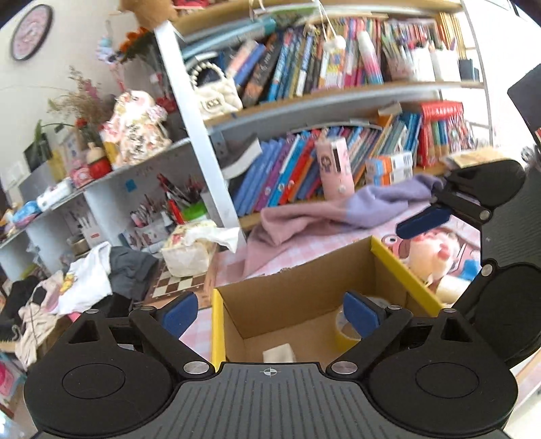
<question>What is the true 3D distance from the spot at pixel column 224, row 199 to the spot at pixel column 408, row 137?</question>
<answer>It's about 58.8 centimeters.</answer>
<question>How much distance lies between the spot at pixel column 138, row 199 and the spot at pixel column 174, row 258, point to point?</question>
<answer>Roughly 52.6 centimeters.</answer>
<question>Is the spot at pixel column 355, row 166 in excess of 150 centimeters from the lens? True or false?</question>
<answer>false</answer>
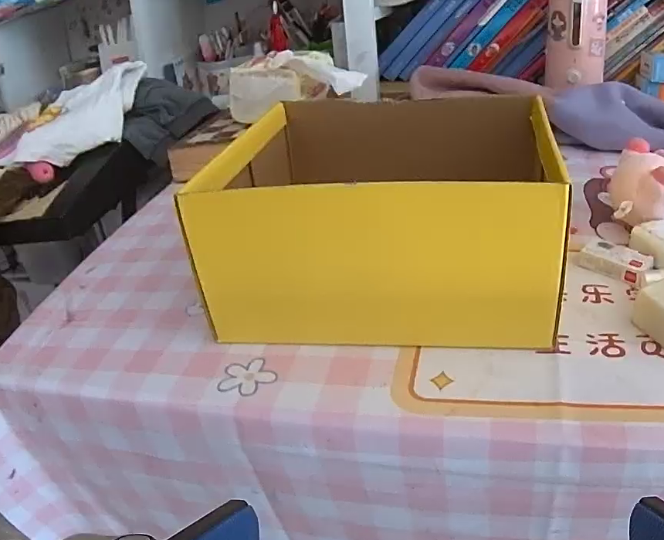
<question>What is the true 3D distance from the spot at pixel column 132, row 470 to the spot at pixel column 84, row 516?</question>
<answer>It's about 17.6 centimeters.</answer>
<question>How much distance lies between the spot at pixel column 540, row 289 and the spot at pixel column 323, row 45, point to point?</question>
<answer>Roughly 72.2 centimeters.</answer>
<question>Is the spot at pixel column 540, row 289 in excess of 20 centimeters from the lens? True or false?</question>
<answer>true</answer>
